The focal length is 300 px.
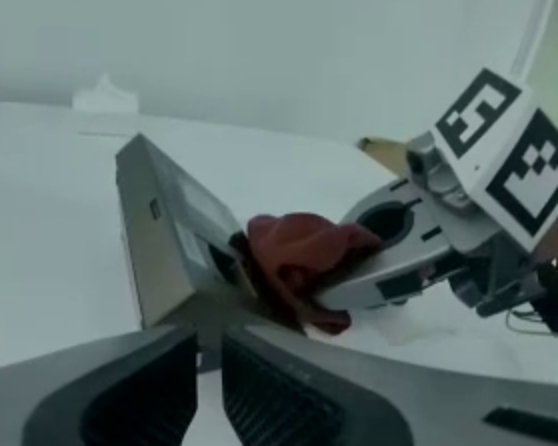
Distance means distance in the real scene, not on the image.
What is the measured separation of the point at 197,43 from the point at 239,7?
11.4 centimetres

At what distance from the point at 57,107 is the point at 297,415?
58.3 cm

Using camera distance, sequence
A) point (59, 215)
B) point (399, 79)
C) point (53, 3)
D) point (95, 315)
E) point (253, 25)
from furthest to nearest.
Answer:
point (399, 79), point (253, 25), point (53, 3), point (59, 215), point (95, 315)

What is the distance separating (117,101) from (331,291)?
395 millimetres

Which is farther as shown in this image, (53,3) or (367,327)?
(53,3)

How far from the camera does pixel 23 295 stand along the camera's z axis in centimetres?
17.8

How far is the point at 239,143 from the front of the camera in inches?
20.68

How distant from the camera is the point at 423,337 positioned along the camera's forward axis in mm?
309

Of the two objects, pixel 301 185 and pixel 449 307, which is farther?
pixel 301 185

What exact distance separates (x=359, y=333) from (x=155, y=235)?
218 mm

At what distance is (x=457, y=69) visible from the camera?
3.118 ft

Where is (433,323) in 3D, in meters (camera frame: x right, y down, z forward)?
(0.172, 0.111, 0.330)

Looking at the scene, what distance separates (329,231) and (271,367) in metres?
0.125

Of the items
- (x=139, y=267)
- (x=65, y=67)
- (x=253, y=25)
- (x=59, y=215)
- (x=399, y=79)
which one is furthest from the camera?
(x=399, y=79)

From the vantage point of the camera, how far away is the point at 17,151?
0.951 feet

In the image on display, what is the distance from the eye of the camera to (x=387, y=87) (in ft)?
2.746

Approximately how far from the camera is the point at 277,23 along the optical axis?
566mm

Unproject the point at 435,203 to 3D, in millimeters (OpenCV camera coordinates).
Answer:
(103, -11, 197)

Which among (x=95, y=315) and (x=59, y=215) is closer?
(x=95, y=315)

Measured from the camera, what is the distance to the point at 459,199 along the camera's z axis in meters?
0.175

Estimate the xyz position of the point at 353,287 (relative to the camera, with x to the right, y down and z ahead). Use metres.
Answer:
(0.049, 0.042, 0.204)

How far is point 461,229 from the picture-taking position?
174 millimetres

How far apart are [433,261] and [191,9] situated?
57.2 centimetres
